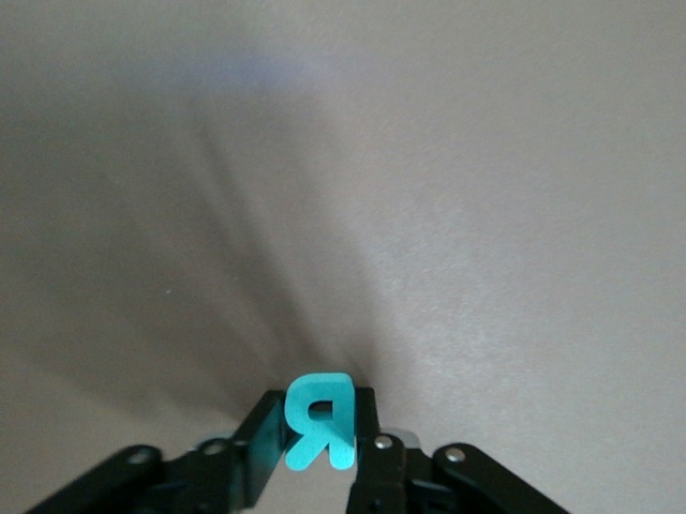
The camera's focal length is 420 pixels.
- What depth would a depth sensor at the camera report for the spot at (x=46, y=138) (centimeters)? A rough figure will do.
- Around 14 centimetres.
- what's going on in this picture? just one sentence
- a black gripper is holding a teal letter r, which looks mirrored from this view, above a plain greyish surface with soft shadows on it.
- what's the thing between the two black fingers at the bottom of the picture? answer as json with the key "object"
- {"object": "teal letter r"}
- I need to know if the spot at (x=638, y=260) is closer than 30 centimetres to the camera. Answer yes or no.
- yes
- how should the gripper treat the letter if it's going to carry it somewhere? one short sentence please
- keep a steady, gentle grip on its sides so it doesn't slip out or twist.
- Tell me the distance from the viewpoint to the teal letter seen at (x=317, y=421). In centimeters, please. A rough figure will do.
- Maybe 14 centimetres.
- what is distance between the spot at (x=330, y=344) and the teal letter seen at (x=317, y=421)
In centimeters, please. A rough figure will do.
- ~3 centimetres
